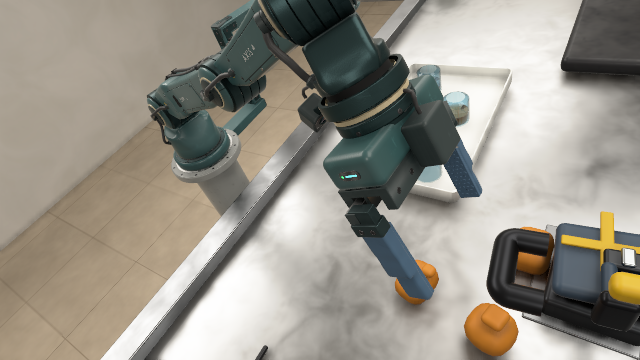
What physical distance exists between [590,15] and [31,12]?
281.8 cm

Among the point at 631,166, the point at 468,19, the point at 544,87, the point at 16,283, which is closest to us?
the point at 631,166

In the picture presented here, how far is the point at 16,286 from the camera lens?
2.170m

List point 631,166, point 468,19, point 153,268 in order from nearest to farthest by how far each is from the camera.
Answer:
point 631,166 < point 468,19 < point 153,268

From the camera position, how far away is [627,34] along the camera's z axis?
2.925 ft

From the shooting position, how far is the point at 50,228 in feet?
8.083

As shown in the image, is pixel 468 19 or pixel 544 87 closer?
pixel 544 87

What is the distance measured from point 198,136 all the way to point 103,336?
142.0 centimetres

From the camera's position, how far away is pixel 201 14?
327.1 cm

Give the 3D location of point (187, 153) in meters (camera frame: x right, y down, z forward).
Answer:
(-0.300, -0.060, 0.873)

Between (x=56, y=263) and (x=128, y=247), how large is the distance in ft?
1.526

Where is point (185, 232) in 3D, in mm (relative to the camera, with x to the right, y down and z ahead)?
(-733, 286, 2104)

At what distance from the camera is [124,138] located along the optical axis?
116.06 inches

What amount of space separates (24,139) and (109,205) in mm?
658

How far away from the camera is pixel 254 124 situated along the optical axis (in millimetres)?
2661

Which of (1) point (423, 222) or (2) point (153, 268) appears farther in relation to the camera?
(2) point (153, 268)

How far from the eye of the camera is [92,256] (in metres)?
2.173

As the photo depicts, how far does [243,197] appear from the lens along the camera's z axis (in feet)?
2.869

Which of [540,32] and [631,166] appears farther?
[540,32]

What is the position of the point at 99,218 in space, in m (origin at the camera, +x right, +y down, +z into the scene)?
(-1.370, 0.239, 2.398)

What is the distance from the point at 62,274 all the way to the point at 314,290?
2.046 metres

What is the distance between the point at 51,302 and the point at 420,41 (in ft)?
7.138

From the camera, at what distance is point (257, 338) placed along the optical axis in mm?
662
